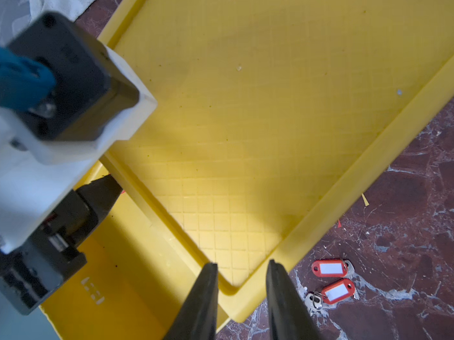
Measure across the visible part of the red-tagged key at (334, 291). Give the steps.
Physical size ~ 4.8 cm
Edge pixels: (322, 297), (354, 284)
Size in the image = sqrt((354 - 322)**2 + (297 - 284)**2) = 35 px
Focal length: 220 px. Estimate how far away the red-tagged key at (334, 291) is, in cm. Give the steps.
Depth = focal length * physical size / size in the image = 220 * 4.8 / 35 = 30.2 cm
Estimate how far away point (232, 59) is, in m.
0.130
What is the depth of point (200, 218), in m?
0.132
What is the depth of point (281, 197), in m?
0.121
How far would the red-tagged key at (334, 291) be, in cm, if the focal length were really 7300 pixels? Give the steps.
Depth = focal length * physical size / size in the image = 7300 * 4.8 / 35 = 1001.1 cm
